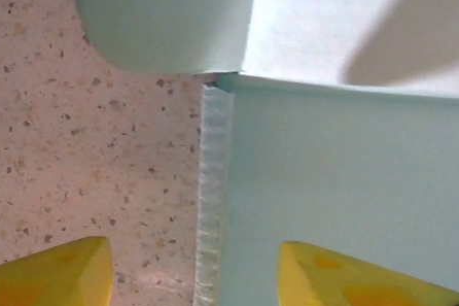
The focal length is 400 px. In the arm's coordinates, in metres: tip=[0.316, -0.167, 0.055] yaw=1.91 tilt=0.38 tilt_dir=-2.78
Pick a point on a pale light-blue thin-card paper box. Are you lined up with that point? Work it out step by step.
Pale light-blue thin-card paper box: pixel (384, 158)
Going straight down, the gripper lands at: (195, 202)
Offset right in the picture ~ 0.063 m
Offset up in the picture ~ 0.016 m
Picture right, in the arm's axes = (cos(yaw), sin(yaw)) = (cos(1.91), sin(1.91)) = (-0.333, 0.943)
Picture up, in the arm's axes = (-sin(yaw), cos(yaw)) = (-0.943, -0.333)
Move = offset right * picture right + offset up * picture up = 0.063 * (-0.333, 0.943) + 0.016 * (-0.943, -0.333) = (-0.036, 0.054) m
Goal = tip + move = (0.316, -0.167) + (-0.036, 0.054) = (0.280, -0.113) m
Distance to move = sqrt((-0.036)**2 + 0.054**2) = 0.065 m
Lined up (within 0.02 m)? 0.065 >= 0.02, so no
